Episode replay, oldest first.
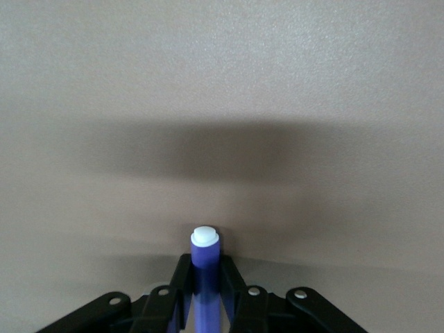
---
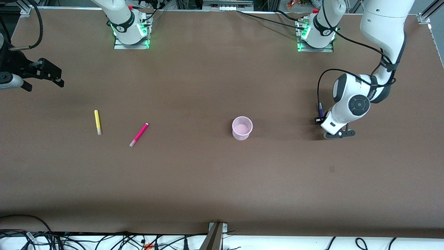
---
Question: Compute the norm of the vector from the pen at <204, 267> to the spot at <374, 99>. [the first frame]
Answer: 11.7 centimetres

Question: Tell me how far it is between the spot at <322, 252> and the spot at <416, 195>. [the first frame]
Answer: 5.5 centimetres

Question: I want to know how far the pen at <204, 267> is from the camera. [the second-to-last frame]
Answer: 14.3 centimetres

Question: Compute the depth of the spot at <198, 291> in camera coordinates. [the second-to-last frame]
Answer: 15.0 centimetres

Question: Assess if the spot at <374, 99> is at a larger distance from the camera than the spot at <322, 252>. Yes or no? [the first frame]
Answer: no

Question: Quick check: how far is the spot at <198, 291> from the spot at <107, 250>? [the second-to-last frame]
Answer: 5.9 centimetres

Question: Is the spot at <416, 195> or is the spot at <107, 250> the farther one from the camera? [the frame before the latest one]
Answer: the spot at <107, 250>

